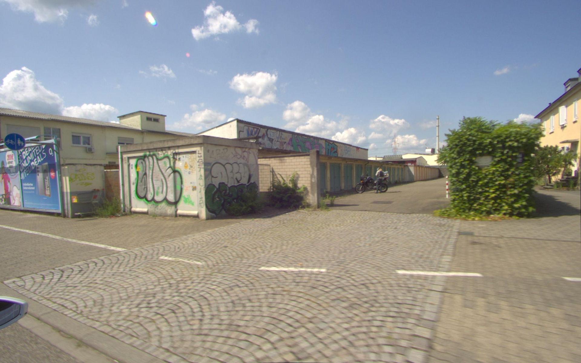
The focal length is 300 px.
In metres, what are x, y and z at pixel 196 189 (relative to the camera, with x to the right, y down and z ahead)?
(-3.21, 0.07, 10.06)

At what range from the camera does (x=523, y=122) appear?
890cm

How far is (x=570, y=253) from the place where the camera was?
519 centimetres

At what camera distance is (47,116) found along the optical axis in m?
30.6

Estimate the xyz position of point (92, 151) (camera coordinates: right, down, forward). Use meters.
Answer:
(-22.19, -3.81, 33.26)

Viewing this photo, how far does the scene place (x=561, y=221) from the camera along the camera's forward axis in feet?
26.0

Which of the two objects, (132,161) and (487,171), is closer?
(487,171)

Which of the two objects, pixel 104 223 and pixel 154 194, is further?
pixel 154 194

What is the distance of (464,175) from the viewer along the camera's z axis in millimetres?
9105

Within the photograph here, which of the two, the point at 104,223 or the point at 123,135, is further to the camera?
the point at 123,135

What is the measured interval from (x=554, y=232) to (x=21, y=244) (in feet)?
40.6

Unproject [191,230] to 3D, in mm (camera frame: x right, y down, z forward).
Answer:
(-2740, 1158, 8188)

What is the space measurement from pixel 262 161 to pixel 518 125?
30.7ft

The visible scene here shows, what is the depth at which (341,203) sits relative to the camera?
43.8ft

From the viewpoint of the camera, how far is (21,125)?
89.8 feet

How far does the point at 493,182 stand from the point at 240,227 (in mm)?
7594

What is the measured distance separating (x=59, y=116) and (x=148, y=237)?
35.4 metres

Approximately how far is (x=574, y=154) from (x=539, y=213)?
54.5ft

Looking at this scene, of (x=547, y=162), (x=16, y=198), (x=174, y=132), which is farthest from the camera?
(x=174, y=132)

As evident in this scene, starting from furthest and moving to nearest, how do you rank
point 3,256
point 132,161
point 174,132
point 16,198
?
1. point 174,132
2. point 16,198
3. point 132,161
4. point 3,256

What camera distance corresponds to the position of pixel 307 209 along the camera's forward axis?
11.8m

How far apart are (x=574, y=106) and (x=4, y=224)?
3191 cm

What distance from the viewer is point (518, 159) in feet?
27.5
